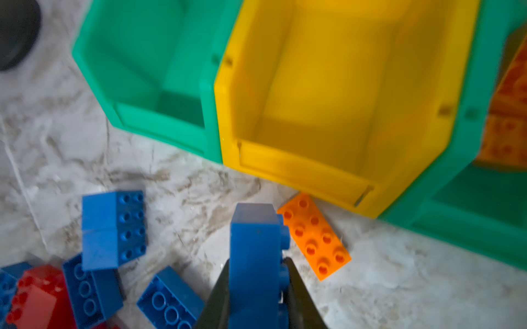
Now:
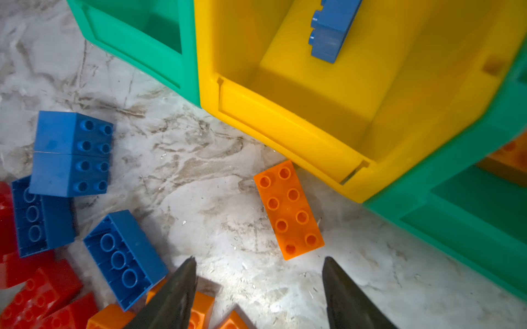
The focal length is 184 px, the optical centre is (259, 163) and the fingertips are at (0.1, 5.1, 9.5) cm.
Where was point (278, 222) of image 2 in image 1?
[307, 248]
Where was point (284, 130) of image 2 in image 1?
[298, 171]
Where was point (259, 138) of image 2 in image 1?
[277, 181]
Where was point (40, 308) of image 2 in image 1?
out of view
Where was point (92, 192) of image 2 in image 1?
[134, 256]
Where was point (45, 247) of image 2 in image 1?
[101, 317]
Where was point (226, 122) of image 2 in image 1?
[246, 172]
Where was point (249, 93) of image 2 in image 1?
[265, 149]
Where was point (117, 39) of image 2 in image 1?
[143, 124]
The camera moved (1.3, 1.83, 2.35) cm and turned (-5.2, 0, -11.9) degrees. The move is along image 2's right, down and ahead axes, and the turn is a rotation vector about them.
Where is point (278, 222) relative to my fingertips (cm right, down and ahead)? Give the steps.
Same point in image 1: (307, 248)
Lens distortion: small, but non-square pixels can throw off triangulation
Estimated depth ~ 13.9 cm
Right of the camera ~ 1.4 cm
Down from the camera ~ 4.2 cm
Offset = (right, down, depth) - fingertips = (1.4, 4.2, 13.9) - (0.1, 5.1, 9.5) = (1.3, -0.9, 4.4) cm
Would closing now pinch that exact spot? no
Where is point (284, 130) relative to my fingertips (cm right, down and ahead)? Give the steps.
Same point in image 1: (298, 171)
Lens distortion: small
Without the rotation = (298, 171) rotated by (5.2, 0, 11.9) degrees = (297, 162)
Parallax in y = 162 - 130 = 32 px
Pixels from centre = 162 - 163 = -1 px
Depth = (focal length * move down - pixels from centre * move ahead) / parallax = (184 * 1.83 - (-1) * 2.35) / 32 = (336.72 - (-2.35)) / 32 = 339.07 / 32 = 10.6 cm
Right of the camera = (x - centre x) * depth / focal length = (284 - 259) * 10.6 / 184 = 1.4 cm
Down from the camera = (y - centre y) * depth / focal length = (130 - 163) * 10.6 / 184 = -1.9 cm
Offset = (right, down, depth) - fingertips = (1.4, -1.9, 10.6) - (0.1, 5.1, 9.5) = (1.3, -7.0, 1.1) cm
Would closing now pinch that exact spot? no
